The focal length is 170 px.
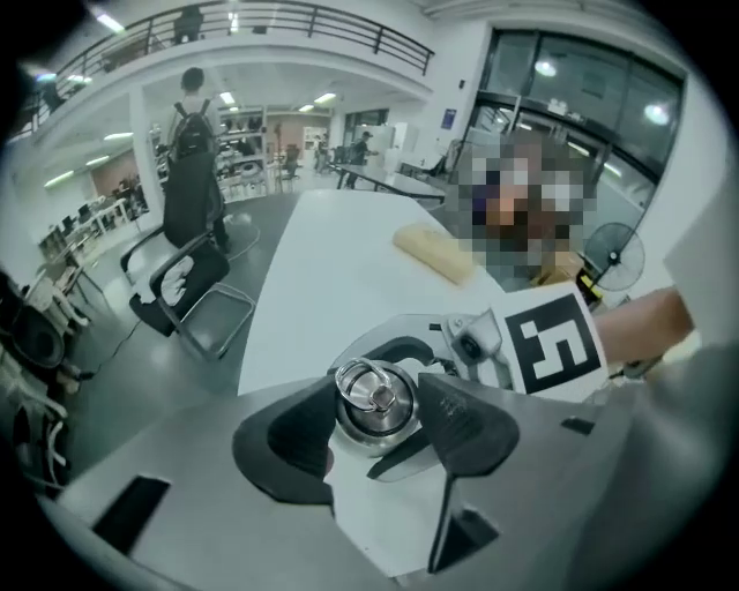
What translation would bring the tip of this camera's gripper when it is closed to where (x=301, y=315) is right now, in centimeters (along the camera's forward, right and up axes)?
(20.6, -14.5, 1.1)

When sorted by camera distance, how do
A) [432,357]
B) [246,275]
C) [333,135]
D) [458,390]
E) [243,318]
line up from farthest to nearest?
[333,135]
[246,275]
[243,318]
[432,357]
[458,390]

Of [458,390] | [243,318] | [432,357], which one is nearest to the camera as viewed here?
[458,390]

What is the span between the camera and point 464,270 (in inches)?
17.96

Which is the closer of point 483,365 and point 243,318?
point 483,365

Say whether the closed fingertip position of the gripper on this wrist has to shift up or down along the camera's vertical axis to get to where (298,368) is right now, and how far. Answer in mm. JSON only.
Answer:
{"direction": "down", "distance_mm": 65}

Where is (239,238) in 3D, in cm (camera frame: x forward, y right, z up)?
(187.8, -174.9, 72.1)

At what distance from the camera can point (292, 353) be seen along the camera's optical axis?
10.29 inches

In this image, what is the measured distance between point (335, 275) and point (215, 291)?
156.9 centimetres

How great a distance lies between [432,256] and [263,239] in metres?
2.188

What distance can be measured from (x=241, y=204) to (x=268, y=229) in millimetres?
1442

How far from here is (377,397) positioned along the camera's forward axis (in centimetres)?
10.7

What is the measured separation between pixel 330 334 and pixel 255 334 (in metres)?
0.136

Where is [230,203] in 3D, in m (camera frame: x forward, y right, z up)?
(2.650, -2.860, 1.796)

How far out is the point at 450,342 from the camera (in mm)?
142

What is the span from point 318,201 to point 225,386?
3.956ft

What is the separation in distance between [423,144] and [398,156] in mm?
716

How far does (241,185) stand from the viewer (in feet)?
9.185

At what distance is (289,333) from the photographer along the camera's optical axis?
28.6 centimetres

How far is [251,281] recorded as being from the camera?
1.422 metres

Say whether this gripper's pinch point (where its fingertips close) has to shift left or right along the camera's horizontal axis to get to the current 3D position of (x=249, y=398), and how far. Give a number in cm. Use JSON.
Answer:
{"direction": "left", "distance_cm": 5.6}

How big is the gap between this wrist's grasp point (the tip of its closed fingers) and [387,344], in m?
0.056

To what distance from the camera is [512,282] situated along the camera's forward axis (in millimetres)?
2224

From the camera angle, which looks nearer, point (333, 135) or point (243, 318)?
point (243, 318)

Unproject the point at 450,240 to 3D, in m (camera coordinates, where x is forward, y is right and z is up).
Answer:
(0.560, 0.267, 0.184)

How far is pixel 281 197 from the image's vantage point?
3.057 m
